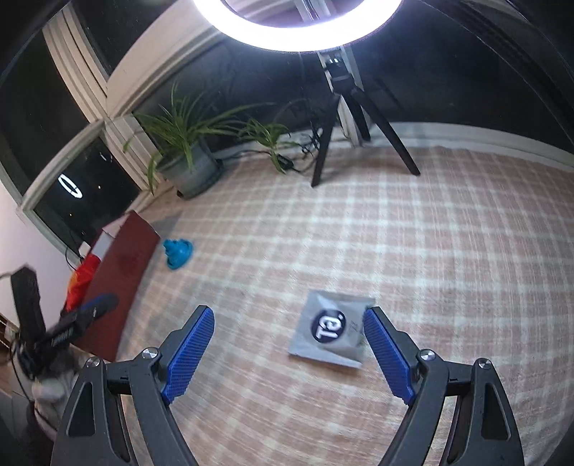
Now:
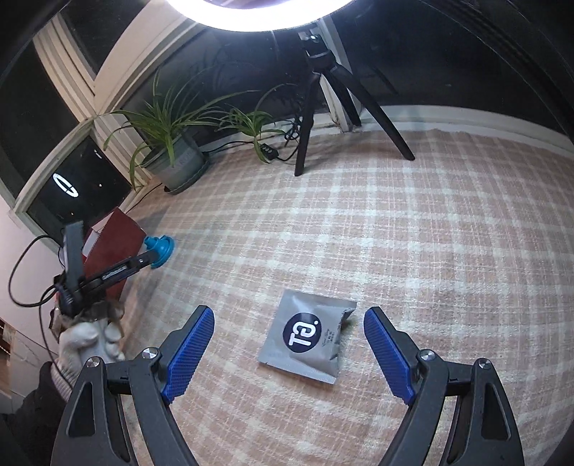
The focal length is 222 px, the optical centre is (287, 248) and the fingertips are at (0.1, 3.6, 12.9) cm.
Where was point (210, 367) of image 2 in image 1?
[239, 362]
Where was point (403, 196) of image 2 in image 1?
[410, 208]
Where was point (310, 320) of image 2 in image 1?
[335, 315]
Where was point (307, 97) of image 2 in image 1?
[327, 115]
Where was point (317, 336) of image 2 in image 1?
[342, 328]
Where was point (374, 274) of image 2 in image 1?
[388, 275]
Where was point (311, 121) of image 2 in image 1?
[329, 137]
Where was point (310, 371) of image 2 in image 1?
[337, 358]
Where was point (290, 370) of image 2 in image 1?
[319, 358]
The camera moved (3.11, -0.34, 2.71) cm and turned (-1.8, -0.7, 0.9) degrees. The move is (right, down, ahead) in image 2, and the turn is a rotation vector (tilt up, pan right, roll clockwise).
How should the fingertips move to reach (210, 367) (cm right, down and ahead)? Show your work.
In image 1: (239, 362)
Lens distortion: too large to triangulate
Depth ≈ 19.6 cm
Right of the camera ≈ -8.0 cm
Down from the camera ≈ 12.4 cm
Offset = (right, down, depth) − fingertips = (-8.0, 12.4, 19.6) − (0.1, 3.6, 12.9) = (-8.1, 8.8, 6.7) cm
Between the fingers? no
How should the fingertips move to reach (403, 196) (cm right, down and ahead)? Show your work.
In image 1: (410, 208)
Lens distortion: too large to triangulate
Depth ≈ 22.6 cm
Right of the camera ≈ 13.4 cm
Down from the camera ≈ -6.0 cm
Offset = (right, down, depth) − fingertips = (13.4, -6.0, 22.6) − (0.1, 3.6, 12.9) = (13.3, -9.6, 9.7) cm
Between the fingers? no
